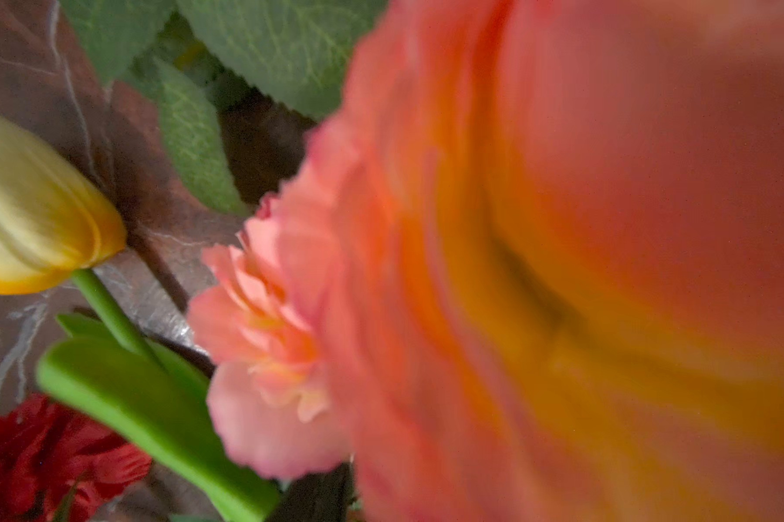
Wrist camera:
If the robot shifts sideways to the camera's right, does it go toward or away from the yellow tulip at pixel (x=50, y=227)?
Away from
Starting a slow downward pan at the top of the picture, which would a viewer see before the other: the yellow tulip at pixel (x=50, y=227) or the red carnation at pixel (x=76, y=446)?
The yellow tulip
